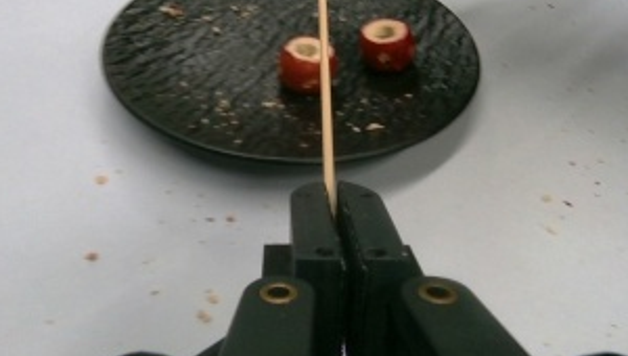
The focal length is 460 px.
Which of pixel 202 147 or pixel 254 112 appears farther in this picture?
pixel 254 112

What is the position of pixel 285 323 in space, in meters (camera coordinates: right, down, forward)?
(-0.004, 0.021, 0.064)

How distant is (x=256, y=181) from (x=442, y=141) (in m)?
0.10

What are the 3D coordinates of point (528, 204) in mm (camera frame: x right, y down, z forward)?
(99, 12, 217)

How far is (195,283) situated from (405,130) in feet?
0.38

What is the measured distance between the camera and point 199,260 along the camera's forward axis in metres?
0.18

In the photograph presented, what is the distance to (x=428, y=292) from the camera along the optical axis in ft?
0.24

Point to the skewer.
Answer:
(323, 70)

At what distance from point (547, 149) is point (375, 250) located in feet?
0.66

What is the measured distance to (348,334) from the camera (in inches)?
3.31

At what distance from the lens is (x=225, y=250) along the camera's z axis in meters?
0.19

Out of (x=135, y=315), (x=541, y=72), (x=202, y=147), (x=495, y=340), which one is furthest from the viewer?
(x=541, y=72)

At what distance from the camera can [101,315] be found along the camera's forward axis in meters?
0.16

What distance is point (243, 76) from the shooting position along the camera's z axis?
0.25 meters

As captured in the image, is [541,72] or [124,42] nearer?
[124,42]

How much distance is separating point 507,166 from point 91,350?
20.4 cm

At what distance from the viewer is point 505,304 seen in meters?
0.18

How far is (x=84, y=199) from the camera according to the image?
0.647 ft
